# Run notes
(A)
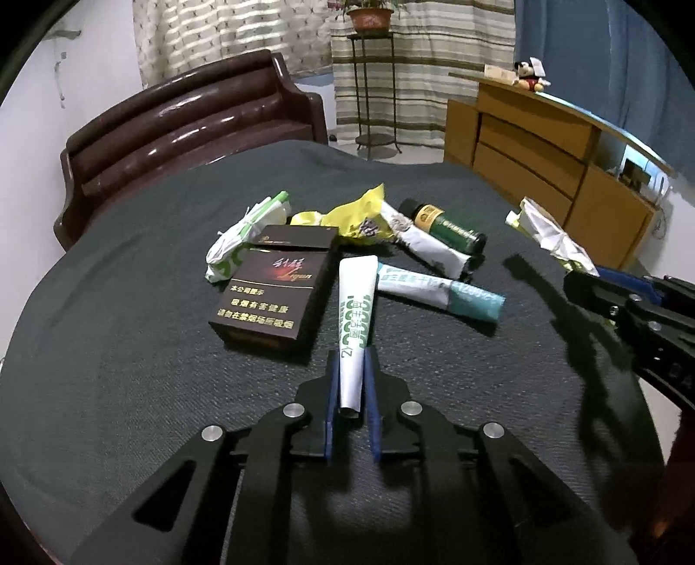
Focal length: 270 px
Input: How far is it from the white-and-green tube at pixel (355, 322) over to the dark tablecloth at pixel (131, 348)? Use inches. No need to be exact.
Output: around 6in
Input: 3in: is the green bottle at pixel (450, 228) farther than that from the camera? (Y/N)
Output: Y
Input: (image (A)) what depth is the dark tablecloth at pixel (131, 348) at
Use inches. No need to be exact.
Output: around 5in
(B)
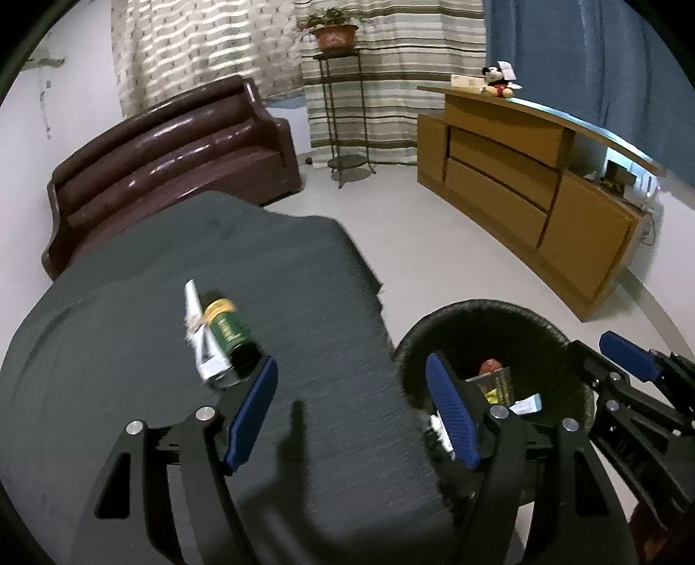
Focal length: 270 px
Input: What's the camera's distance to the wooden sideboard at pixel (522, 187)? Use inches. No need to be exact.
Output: around 33in
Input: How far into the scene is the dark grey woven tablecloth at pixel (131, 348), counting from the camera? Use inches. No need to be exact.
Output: around 7in
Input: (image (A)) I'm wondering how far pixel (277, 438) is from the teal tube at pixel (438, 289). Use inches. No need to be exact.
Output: around 4in
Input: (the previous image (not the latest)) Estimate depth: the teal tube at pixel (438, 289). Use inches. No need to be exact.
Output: around 5in
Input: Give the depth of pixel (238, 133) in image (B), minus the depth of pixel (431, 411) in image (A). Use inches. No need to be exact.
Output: 57in
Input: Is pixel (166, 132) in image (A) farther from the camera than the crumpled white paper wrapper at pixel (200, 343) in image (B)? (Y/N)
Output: Y
